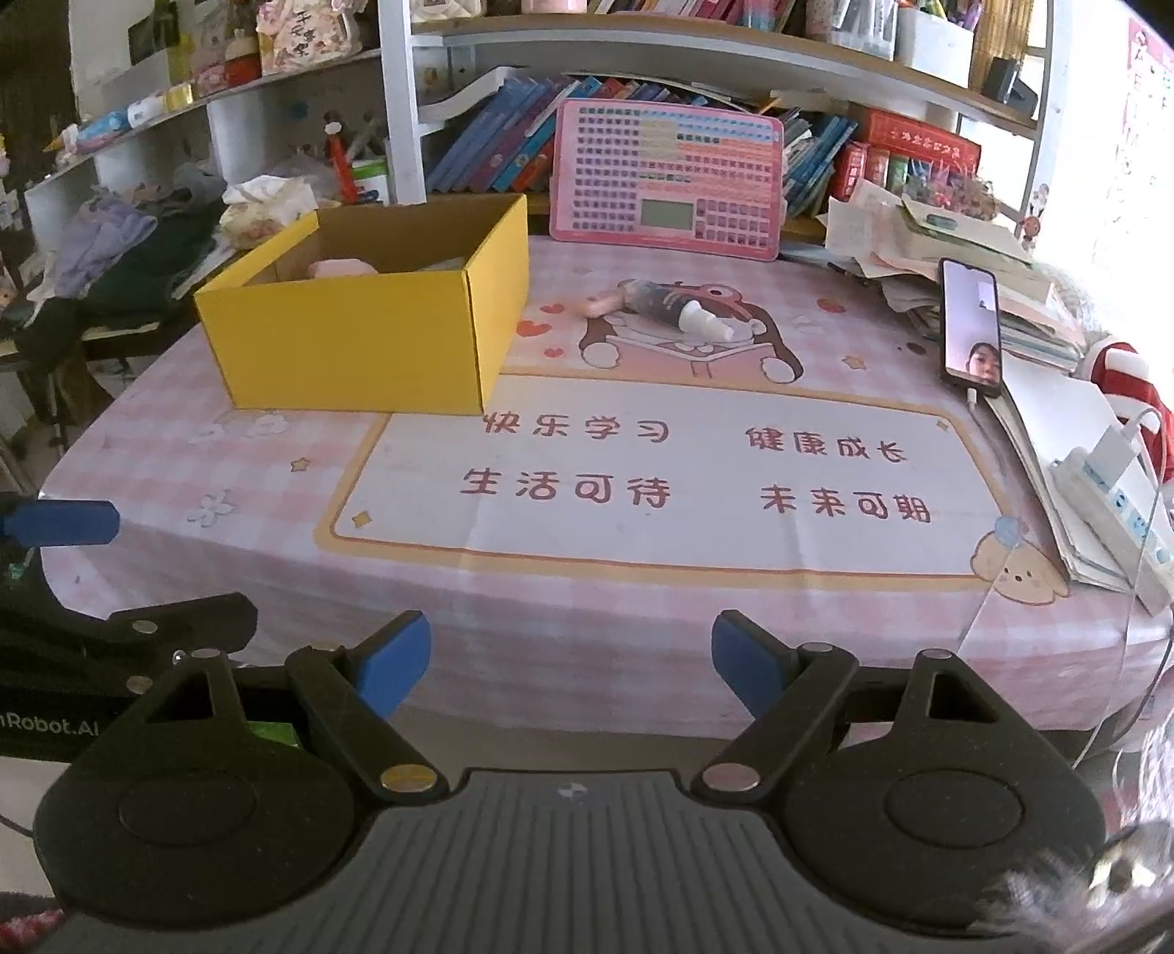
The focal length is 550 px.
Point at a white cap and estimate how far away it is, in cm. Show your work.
Pixel: (698, 323)
Opposite edges: (681, 309), (723, 342)
Span in the image = √((723 - 681)² + (342 - 309)²) = 53 px
Physical span ≈ 5.0 cm
Depth = focal length · physical span / span in the image = 550 · 5.0 / 53 = 51.9 cm
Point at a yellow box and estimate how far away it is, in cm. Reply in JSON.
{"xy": [397, 339], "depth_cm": 36.6}
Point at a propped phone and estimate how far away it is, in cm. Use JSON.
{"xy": [972, 343], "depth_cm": 44.3}
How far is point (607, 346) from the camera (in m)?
0.487
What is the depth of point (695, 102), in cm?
61.7
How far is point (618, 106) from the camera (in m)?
0.619
